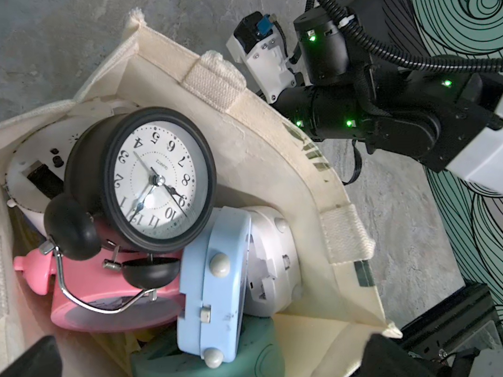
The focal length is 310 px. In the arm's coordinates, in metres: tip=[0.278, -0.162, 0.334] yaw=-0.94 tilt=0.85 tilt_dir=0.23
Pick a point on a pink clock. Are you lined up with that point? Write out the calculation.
Pink clock: pixel (98, 285)
Going straight down, the gripper lands at: (131, 302)
Error right in the picture ≈ -0.023 m
Error up in the picture ≈ 0.011 m
Picture right, in the arm's axes = (cos(yaw), sin(yaw)) = (cos(-0.94), sin(-0.94)) = (0.590, -0.808)
Picture up, in the arm's axes = (-sin(yaw), cos(yaw)) = (0.808, 0.590)
Move = error right * picture right + error up * picture up = -0.023 * (0.590, -0.808) + 0.011 * (0.808, 0.590) = (-0.005, 0.025) m
Target = tip + move = (0.278, -0.162) + (-0.005, 0.025) = (0.273, -0.137) m
Length of the move = sqrt((-0.005)^2 + 0.025^2) = 0.025 m
Lined up (within 0.02 m)? 0.025 >= 0.02, so no
